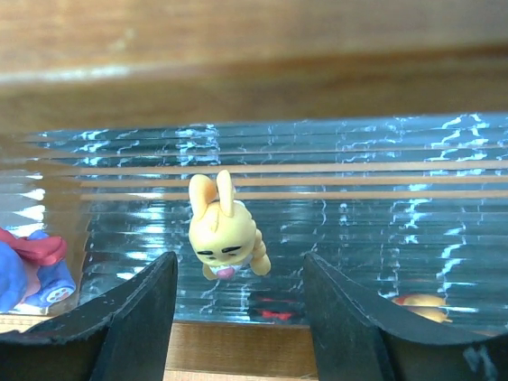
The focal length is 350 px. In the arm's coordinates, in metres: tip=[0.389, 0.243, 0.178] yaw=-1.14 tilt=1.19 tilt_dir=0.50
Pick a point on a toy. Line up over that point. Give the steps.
Toy: at (2, 272)
Spot straight below the gripper: (239, 261)
Gap right in the picture ≈ -0.084 m
Gap up in the picture ≈ -0.008 m
Picture right, in the arm's axes = (cos(yaw), sin(yaw)) = (cos(-1.14), sin(-1.14)) = (0.418, -0.909)
Picture up, in the arm's axes = (-sin(yaw), cos(yaw)) = (0.909, 0.418)
Move = gap right * picture right + gap up * picture up = -0.084 * (0.418, -0.909) + (-0.008) * (0.909, 0.418) = (-0.042, 0.073) m
New position = tip + move = (0.389, 0.243) + (-0.042, 0.073) = (0.347, 0.316) m
Length of the move = sqrt((-0.042)^2 + 0.073^2) = 0.084 m
Lined up to begin with (within 0.02 m)? 0.084 >= 0.02, so no
